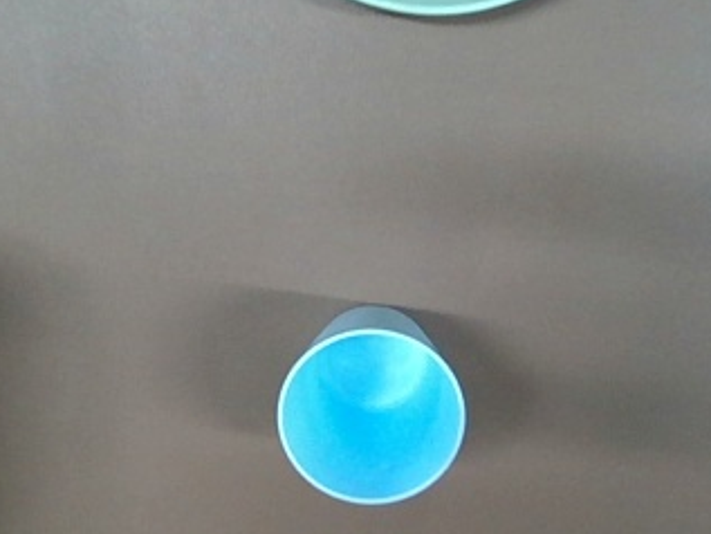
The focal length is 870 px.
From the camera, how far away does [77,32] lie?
0.406 m

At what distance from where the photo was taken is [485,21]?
0.401 meters

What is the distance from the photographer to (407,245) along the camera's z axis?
0.422 meters

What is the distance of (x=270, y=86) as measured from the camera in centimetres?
40.9

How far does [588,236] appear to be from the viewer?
41.9cm

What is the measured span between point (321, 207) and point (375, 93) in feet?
0.190

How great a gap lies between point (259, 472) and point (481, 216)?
17.4 centimetres

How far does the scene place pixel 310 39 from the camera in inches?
15.91

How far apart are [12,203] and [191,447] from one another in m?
0.151

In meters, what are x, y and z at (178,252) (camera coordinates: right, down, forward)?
(-0.086, -0.006, 0.426)

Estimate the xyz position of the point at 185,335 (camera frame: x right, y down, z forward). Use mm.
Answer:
(-86, 35, 434)

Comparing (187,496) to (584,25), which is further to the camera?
(187,496)

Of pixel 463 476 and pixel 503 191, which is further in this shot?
pixel 463 476

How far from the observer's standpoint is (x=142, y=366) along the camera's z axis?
17.25 inches

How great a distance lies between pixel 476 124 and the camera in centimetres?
41.0

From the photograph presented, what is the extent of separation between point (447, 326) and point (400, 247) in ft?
0.150

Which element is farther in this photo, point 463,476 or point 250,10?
point 463,476

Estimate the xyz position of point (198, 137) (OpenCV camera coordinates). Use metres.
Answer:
(-0.074, -0.059, 0.414)

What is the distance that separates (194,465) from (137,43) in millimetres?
210

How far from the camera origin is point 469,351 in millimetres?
433

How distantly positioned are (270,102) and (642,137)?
17.2 cm
